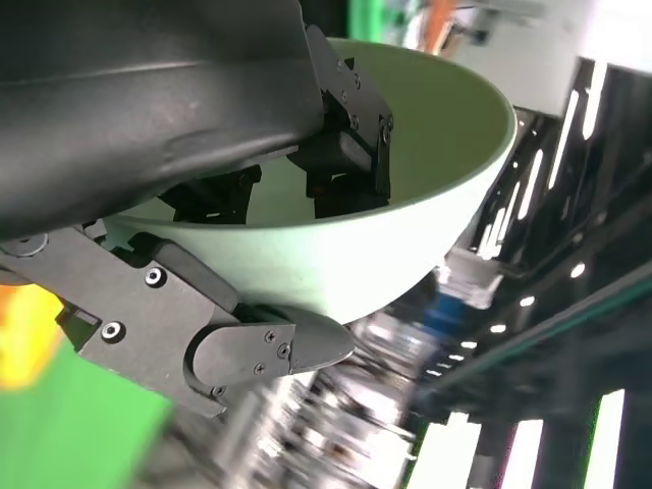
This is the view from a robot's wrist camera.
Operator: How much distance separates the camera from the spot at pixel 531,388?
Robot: 16.8 feet
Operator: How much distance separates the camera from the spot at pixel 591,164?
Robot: 16.3 feet
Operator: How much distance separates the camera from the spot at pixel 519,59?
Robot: 3.8 feet
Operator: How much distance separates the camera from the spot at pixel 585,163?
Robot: 16.6 feet
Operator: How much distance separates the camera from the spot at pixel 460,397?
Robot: 18.2 feet
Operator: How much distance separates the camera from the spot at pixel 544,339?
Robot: 16.9 feet
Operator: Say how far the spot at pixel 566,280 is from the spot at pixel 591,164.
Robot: 4.9 feet
